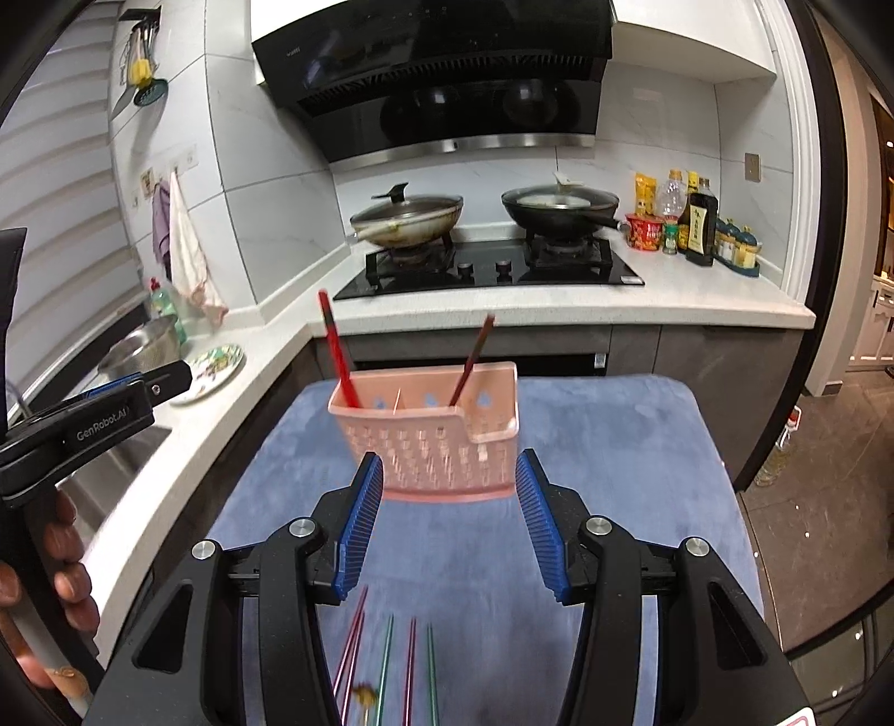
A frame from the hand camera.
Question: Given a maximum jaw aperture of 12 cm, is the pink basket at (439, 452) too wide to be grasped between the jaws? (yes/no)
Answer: yes

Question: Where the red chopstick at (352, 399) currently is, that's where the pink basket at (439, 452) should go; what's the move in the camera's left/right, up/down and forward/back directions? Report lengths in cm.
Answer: left 10 cm, up 5 cm, forward 3 cm

